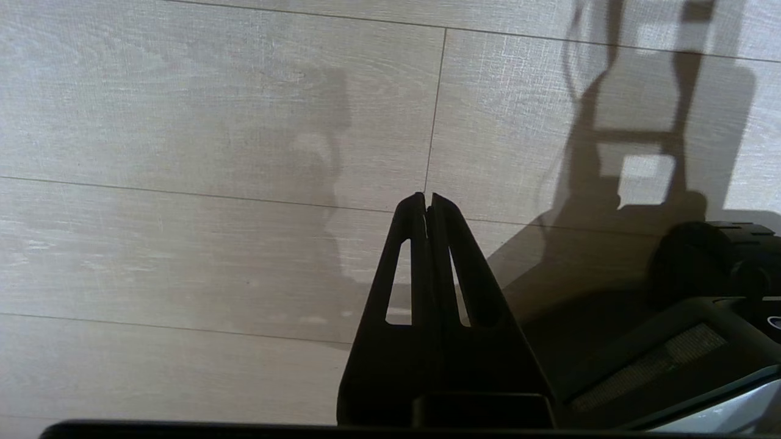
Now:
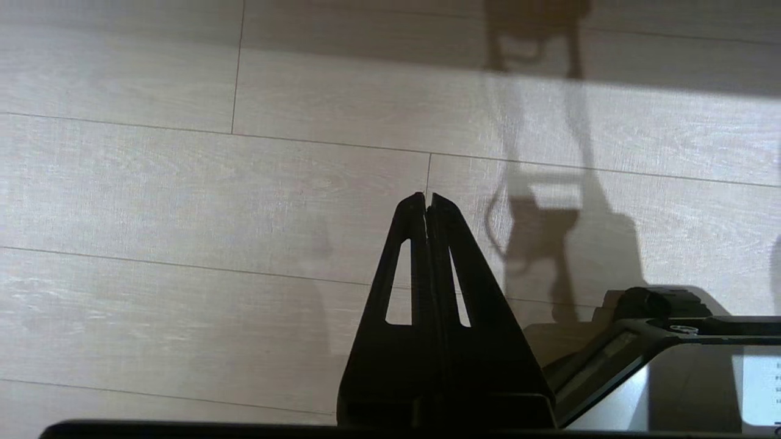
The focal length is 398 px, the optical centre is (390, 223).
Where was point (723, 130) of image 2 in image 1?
out of view
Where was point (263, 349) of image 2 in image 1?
[242, 280]
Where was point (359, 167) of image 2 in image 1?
[341, 50]
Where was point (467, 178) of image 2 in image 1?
[497, 67]
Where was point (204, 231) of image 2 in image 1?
[140, 144]
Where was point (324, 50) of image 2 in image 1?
out of view
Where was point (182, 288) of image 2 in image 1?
[130, 215]
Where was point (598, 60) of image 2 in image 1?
out of view
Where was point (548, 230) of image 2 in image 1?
[600, 142]
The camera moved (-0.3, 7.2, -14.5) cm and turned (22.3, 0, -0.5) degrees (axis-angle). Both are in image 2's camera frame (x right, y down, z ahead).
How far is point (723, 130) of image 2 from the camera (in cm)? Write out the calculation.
Match in image 1: out of view, so can't triangulate
Depth by eye ≈ 55.5 cm
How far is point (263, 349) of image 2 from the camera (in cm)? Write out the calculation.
Match in image 1: (242, 280)
Lens distortion: small
With the camera's turn undone = (242, 280) rotated by (-22.3, 0, 0.5) degrees = (219, 455)
Disparity in y = 455 - 349 = 106 px
Pixels from centre = 455 - 223 = 232 px
Depth = (focal length · move down - pixels from centre · move ahead) / disparity = (398 · 7.2 - 232 · (-14.5)) / 106 = (2865.6 - (-3364)) / 106 = 6229.6 / 106 = 58.8 cm
